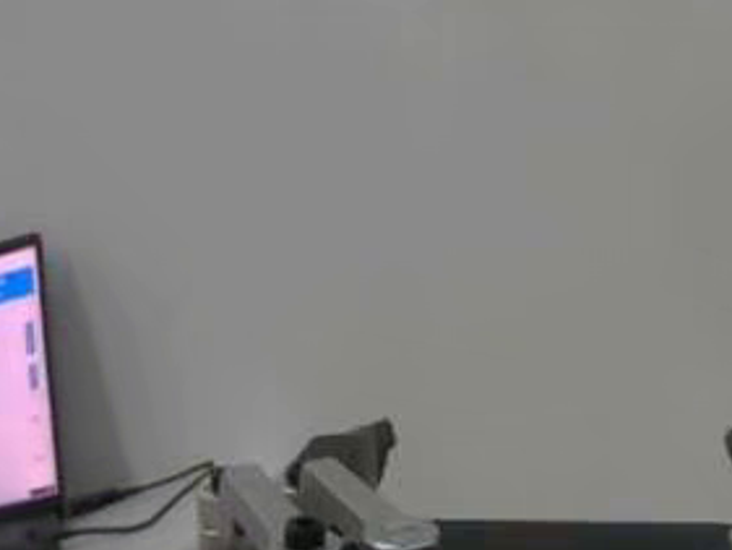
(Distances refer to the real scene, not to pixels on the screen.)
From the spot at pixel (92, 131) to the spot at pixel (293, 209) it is 210 millimeters.
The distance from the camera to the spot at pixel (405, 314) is 754 millimeters.
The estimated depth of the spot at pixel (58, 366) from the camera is 882 millimeters.
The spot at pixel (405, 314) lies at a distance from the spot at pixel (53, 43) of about 417 millimeters.
